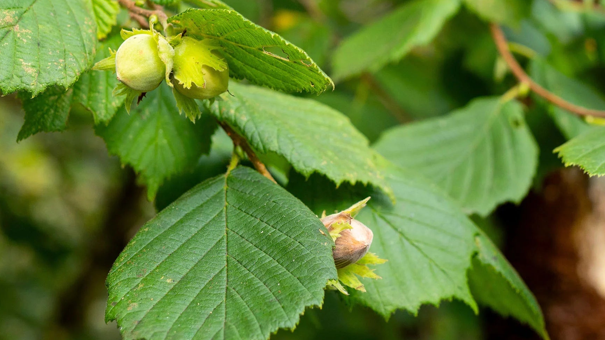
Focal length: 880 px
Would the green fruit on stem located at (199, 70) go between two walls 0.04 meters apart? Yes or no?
Yes.
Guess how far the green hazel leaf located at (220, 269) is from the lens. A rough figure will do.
0.27 meters.
